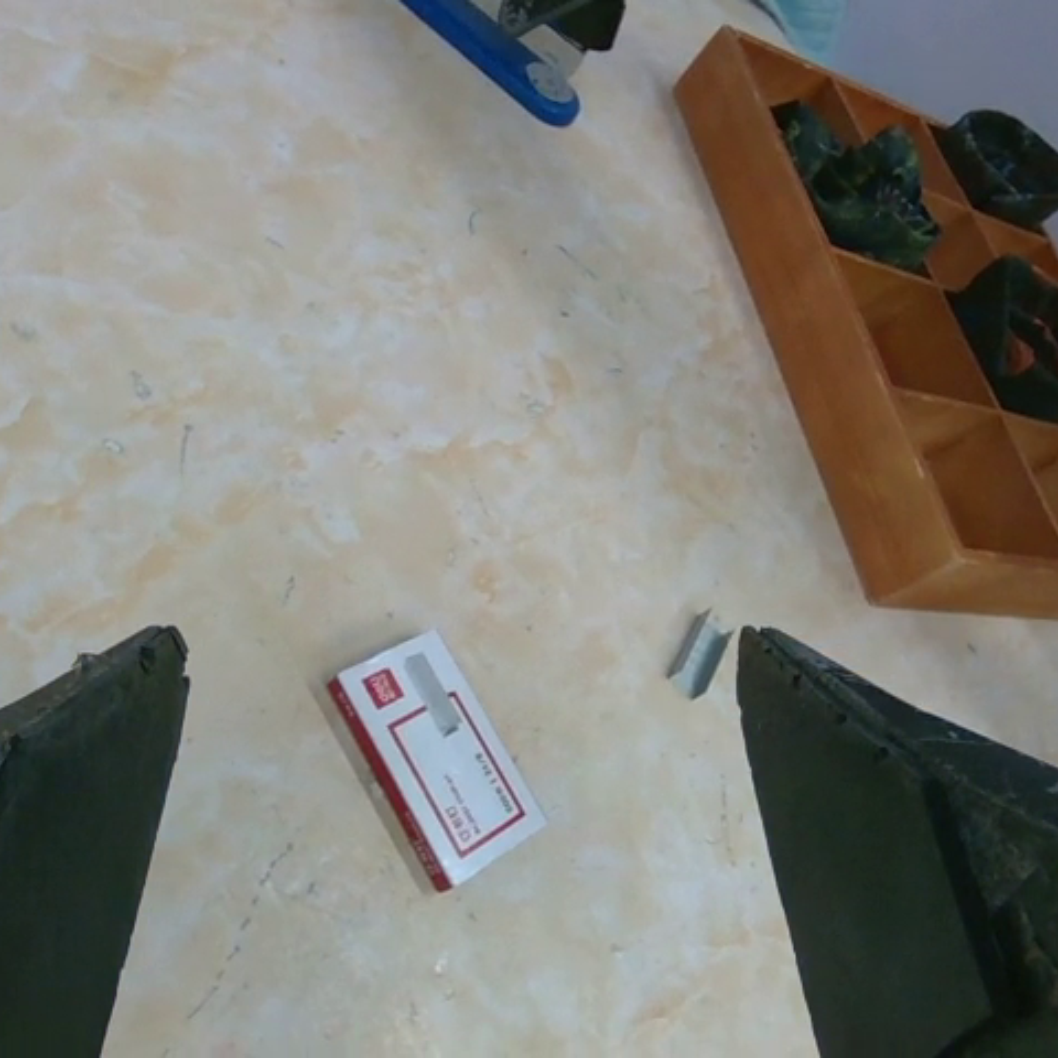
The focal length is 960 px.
Query: Camera-to-small box range? Measure in cm. No need to be exact. Write numbers in words.
Result: Twenty-seven centimetres
Query: Give an estimate of the overall length of the small box. Measure in cm. No need to be exact. Write numbers in words.
Result: Seven centimetres
